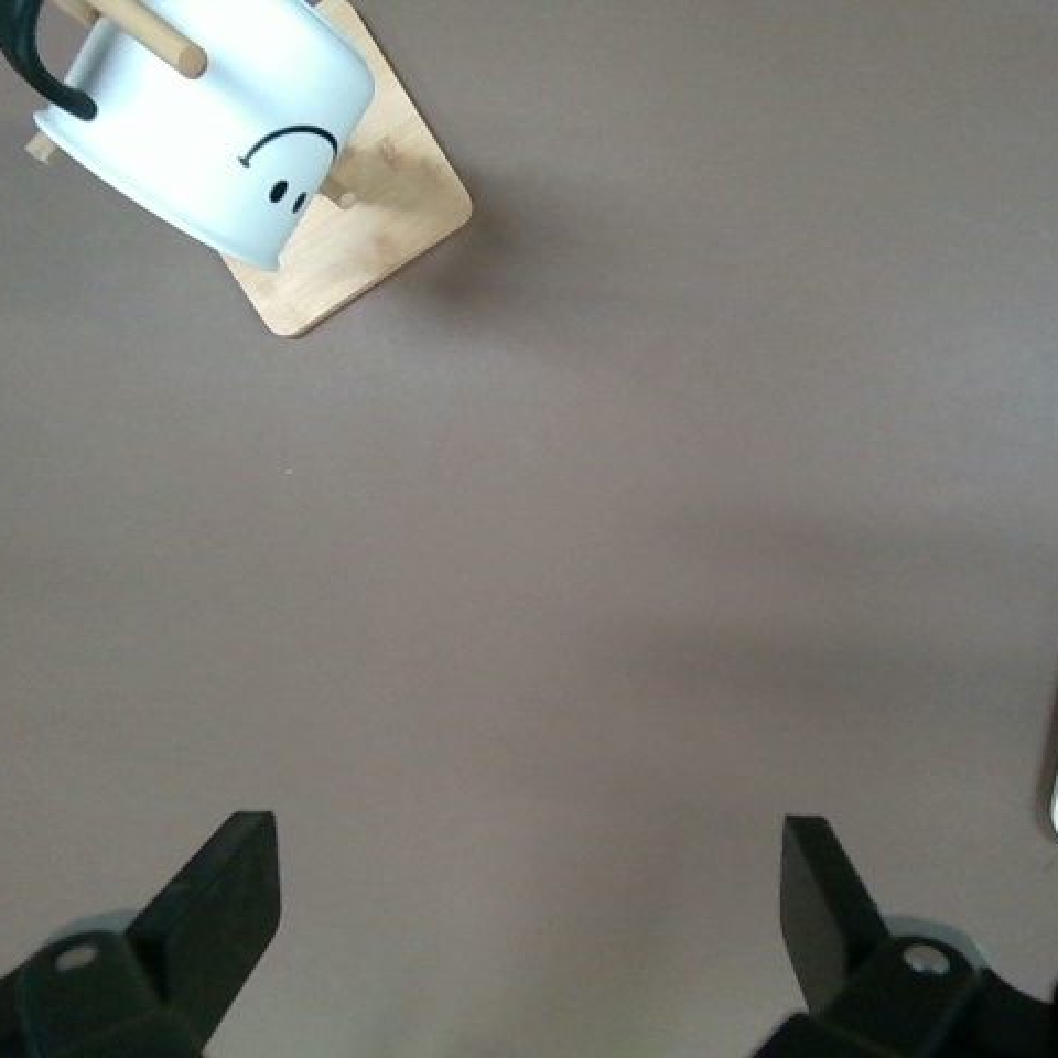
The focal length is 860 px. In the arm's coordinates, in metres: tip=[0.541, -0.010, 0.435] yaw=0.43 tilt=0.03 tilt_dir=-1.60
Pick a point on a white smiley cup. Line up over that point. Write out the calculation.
White smiley cup: pixel (203, 122)
Spot straight below the gripper: (579, 553)
Gap right in the picture ≈ -0.117 m
Gap up in the picture ≈ 0.191 m
Picture right, in the arm's axes = (cos(yaw), sin(yaw)) = (cos(0.43), sin(0.43)) = (0.909, 0.417)
Picture up, in the arm's axes = (-sin(yaw), cos(yaw)) = (-0.417, 0.909)
Move = gap right × picture right + gap up × picture up = -0.117 × (0.909, 0.417) + 0.191 × (-0.417, 0.909) = (-0.186, 0.125) m
Goal = tip + move = (0.541, -0.010) + (-0.186, 0.125) = (0.355, 0.115) m
Length of the move = √((-0.186)² + 0.125²) = 0.224 m
Lined up before the move (within 0.02 m)? 0.224 ≥ 0.02, so no
